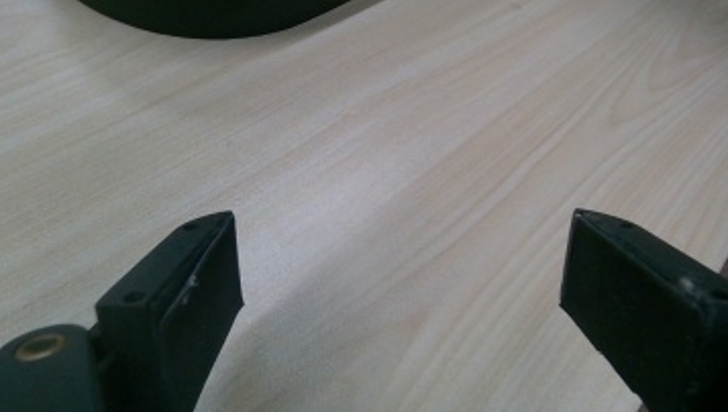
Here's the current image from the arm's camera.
For this image, determine the depth of the surface at (47, 47). Give it in meters. Round it. 0.16 m
The surface at (70, 168) is how far from the camera? Give it in meters. Round it. 0.14 m
Compared with the surface at (64, 262), is the surface at (680, 241) closer to the camera? No
Based on this photo, what's the distance between the surface at (296, 292) and the surface at (70, 168)? Give it in meters. Round it. 0.09 m
Distance between the surface at (47, 47) and the surface at (206, 402) please
Give it in meters. Round it. 0.14 m
dist the surface at (64, 262) to the surface at (278, 345)? Give it in meters. Round it. 0.07 m
How far does the camera sit from the surface at (206, 402)? Give it in meters. Round it. 0.12 m
